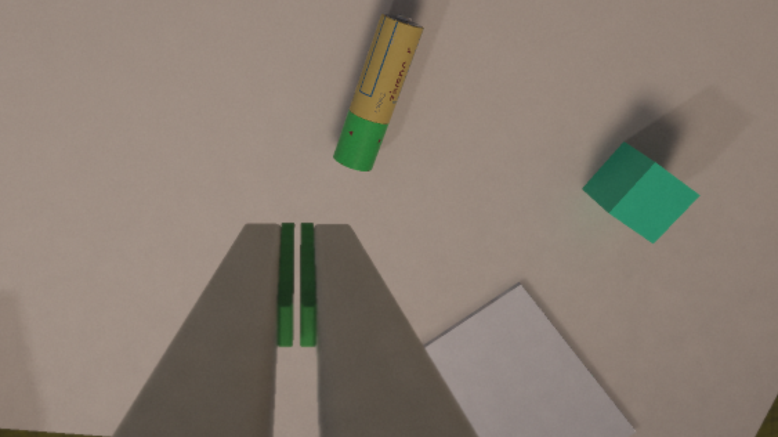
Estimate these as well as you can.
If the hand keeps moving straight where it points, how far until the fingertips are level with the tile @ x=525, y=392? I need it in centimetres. 12.0 centimetres forward.
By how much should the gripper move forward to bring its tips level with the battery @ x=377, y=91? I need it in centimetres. About 10.6 centimetres.
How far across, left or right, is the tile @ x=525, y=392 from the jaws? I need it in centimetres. 9.6 centimetres right.
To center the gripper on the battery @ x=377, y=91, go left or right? The battery @ x=377, y=91? right.
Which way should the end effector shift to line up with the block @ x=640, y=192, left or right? Right, I think.
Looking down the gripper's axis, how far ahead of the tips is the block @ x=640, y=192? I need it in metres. 0.102 metres or so.
